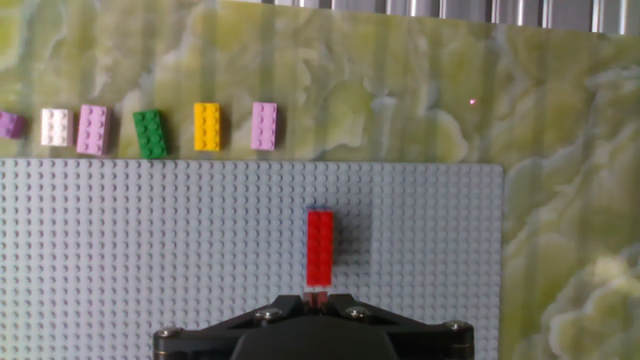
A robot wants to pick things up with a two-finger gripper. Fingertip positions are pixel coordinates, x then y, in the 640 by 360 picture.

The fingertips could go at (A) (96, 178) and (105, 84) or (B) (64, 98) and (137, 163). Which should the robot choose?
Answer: A

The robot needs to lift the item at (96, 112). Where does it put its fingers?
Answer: [[84, 92], [107, 169]]

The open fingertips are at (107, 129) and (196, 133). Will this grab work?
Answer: No

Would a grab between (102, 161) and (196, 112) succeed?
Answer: No

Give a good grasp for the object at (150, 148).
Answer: [[123, 140], [182, 129]]

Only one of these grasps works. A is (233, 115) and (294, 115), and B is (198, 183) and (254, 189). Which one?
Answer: A

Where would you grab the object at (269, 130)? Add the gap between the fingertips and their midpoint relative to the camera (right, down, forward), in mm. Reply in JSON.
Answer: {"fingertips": [[236, 125], [291, 127]], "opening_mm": 38, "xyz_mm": [-41, -34, 310]}

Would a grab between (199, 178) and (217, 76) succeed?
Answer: Yes

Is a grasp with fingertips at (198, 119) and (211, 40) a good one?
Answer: No

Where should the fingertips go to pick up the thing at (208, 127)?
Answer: [[180, 127], [237, 129]]

